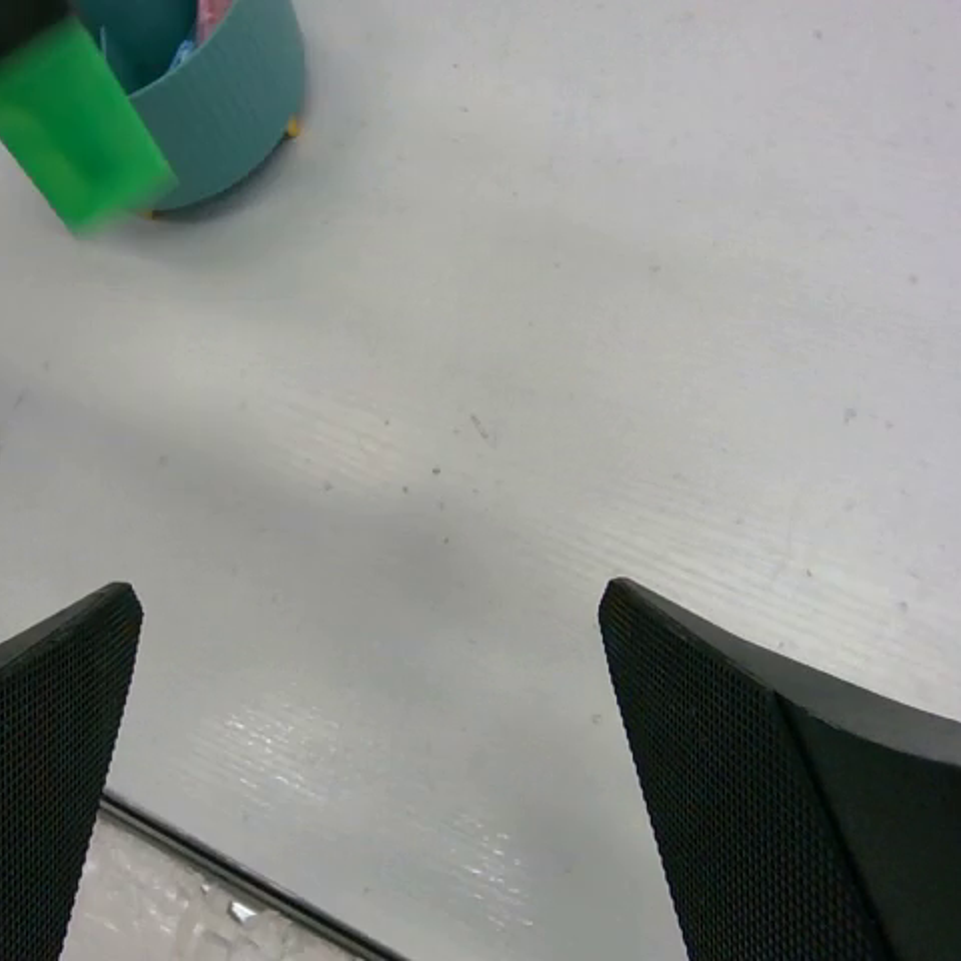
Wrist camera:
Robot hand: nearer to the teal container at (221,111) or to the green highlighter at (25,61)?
green highlighter
